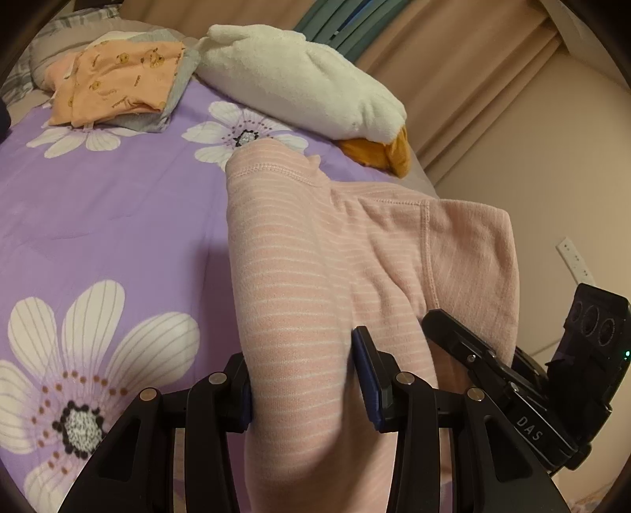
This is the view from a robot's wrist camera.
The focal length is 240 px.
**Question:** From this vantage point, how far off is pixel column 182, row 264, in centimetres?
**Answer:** 21.9 cm

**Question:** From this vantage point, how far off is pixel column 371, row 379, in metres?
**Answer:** 0.079 m

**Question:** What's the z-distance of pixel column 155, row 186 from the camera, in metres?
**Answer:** 0.253 m

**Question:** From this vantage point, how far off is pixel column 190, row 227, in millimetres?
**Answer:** 251 mm

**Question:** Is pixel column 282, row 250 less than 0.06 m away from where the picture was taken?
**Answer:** no

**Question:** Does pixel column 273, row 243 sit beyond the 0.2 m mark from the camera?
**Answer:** no

